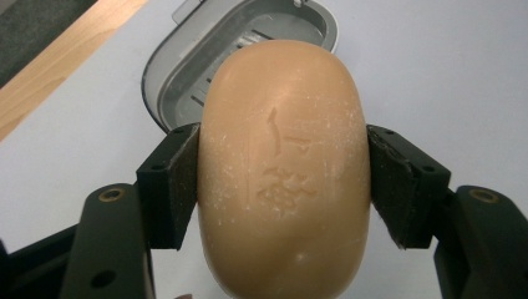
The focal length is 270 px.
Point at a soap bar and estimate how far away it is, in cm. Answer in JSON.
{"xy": [284, 167], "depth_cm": 7.7}
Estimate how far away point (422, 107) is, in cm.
20.2
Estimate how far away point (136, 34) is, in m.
0.23
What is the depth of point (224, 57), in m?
0.19
